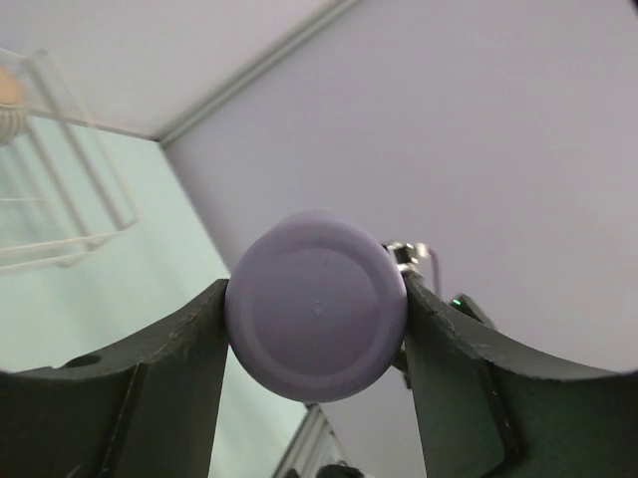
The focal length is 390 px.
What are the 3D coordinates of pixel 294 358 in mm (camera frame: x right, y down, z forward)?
(-9, 37, 124)

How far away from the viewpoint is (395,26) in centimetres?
78.4

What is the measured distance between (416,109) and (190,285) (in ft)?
1.857

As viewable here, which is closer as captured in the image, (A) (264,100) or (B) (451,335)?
(B) (451,335)

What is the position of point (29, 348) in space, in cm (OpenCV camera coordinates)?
(-32.3, 11.7, 42.5)

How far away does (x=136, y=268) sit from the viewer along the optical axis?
62.9 centimetres

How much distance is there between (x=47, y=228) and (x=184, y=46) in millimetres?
383

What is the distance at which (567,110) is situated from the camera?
721mm

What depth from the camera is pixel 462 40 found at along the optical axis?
755 mm

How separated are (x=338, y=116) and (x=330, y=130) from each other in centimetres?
3.5

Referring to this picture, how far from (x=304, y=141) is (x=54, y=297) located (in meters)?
0.561

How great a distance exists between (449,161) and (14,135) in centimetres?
70.1

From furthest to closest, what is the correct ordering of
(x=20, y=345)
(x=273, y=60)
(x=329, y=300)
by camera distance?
1. (x=273, y=60)
2. (x=20, y=345)
3. (x=329, y=300)

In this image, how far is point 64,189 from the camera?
0.532m

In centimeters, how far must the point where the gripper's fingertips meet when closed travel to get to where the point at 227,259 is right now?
80.9

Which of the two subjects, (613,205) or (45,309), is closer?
(45,309)

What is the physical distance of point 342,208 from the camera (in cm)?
85.3

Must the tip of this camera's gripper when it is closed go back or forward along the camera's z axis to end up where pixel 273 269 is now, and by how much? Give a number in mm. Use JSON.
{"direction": "back", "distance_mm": 26}

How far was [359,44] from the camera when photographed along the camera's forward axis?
806 mm

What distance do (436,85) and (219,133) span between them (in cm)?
48.9

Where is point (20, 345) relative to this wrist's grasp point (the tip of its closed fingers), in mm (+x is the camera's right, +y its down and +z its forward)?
(-326, 94, 269)

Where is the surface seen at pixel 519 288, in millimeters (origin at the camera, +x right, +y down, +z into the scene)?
(397, 93, 778)

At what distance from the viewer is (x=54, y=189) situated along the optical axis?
0.561 metres

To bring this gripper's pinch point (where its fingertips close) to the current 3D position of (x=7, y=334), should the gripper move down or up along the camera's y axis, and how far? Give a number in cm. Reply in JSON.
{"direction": "down", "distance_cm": 8.1}

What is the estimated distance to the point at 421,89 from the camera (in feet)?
2.576

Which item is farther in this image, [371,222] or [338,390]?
[371,222]

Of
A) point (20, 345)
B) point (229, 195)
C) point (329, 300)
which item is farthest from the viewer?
point (229, 195)
